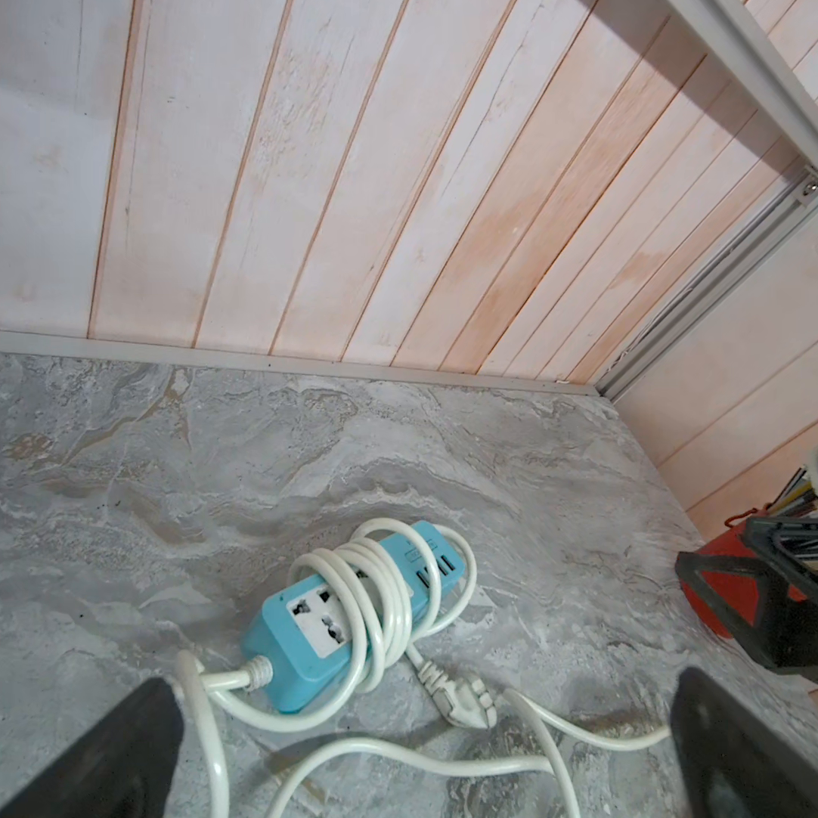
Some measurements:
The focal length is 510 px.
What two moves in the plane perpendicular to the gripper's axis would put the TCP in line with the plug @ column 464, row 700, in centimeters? Right 2.7 centimeters, then down 23.2 centimeters.
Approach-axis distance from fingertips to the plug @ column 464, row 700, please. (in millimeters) Around 161 millimeters.
